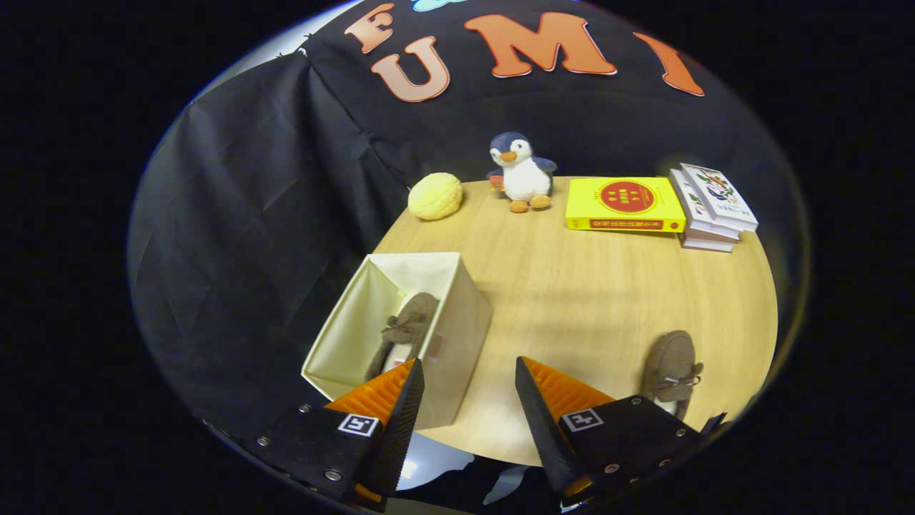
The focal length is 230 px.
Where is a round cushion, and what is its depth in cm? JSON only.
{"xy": [435, 195], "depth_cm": 61.6}
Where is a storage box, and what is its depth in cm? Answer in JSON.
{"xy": [460, 348], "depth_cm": 29.9}
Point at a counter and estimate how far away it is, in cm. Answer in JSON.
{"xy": [572, 300], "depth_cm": 37.9}
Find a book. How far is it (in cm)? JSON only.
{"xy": [623, 204], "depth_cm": 40.4}
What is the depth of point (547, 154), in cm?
67.5
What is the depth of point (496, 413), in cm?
29.1
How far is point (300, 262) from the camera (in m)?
0.815
